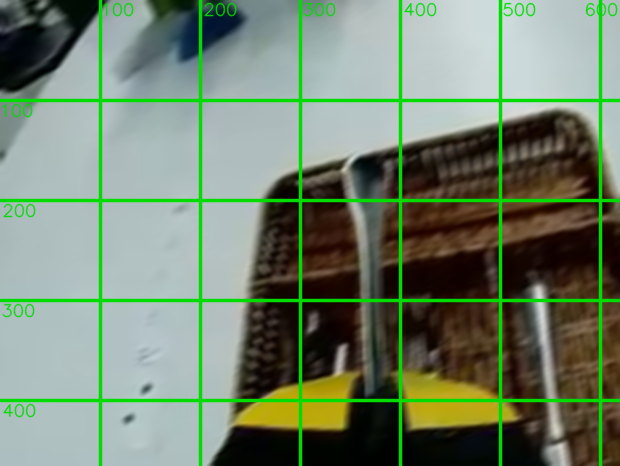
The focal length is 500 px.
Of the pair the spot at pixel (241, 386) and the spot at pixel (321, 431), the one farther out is the spot at pixel (241, 386).
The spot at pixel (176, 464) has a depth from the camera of thirty-six centimetres.
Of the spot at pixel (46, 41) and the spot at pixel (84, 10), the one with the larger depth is the spot at pixel (46, 41).
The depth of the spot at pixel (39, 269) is sixty centimetres.
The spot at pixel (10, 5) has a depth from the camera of three hundred seventy-seven centimetres.
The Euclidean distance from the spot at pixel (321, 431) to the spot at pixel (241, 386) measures twenty-four centimetres.
